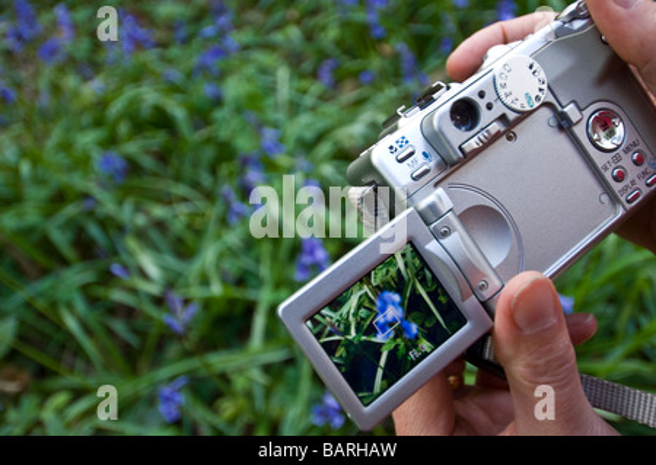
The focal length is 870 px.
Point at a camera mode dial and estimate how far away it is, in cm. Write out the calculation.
Pixel: (521, 83)
Edges: (508, 59), (532, 110)
Apparent size = sqrt((532 - 508)^2 + (110 - 59)^2) = 56 px
Physical size ≈ 1.8 cm
Depth = focal length * physical size / apparent size = 870 * 1.8 / 56 = 28.0 cm
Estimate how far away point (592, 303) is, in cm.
40.6
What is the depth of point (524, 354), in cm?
27.2
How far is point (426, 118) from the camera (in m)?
0.274
